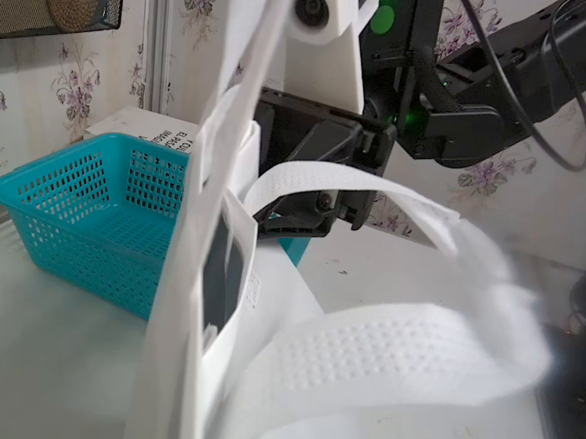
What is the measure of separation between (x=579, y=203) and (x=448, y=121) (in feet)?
2.012

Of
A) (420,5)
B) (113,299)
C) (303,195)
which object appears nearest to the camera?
(303,195)

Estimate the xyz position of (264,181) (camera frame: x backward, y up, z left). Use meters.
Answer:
(-0.186, 0.015, 0.014)

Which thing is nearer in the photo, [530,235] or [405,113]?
[405,113]

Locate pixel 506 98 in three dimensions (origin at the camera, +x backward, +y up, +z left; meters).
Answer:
(-0.321, 0.071, -0.133)

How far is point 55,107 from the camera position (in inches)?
25.40

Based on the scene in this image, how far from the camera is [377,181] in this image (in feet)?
0.745

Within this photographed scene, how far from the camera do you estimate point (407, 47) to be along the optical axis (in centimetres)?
31.0

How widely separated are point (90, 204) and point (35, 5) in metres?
0.252

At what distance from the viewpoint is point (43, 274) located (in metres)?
0.458

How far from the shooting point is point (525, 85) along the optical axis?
0.326 metres

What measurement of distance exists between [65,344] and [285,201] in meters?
0.306

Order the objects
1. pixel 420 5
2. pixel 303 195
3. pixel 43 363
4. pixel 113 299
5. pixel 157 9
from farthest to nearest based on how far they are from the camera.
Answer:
pixel 157 9
pixel 113 299
pixel 43 363
pixel 420 5
pixel 303 195

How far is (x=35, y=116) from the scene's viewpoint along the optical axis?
0.604m

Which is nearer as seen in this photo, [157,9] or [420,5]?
[420,5]

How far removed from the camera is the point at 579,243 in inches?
32.97

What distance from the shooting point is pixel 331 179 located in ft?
0.682

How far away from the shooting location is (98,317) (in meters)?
0.428

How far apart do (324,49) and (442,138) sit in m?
0.124

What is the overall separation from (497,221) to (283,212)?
28.01 inches

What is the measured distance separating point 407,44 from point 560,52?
0.096 meters

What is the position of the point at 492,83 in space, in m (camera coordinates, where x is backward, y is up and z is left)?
(-0.325, 0.082, -0.125)
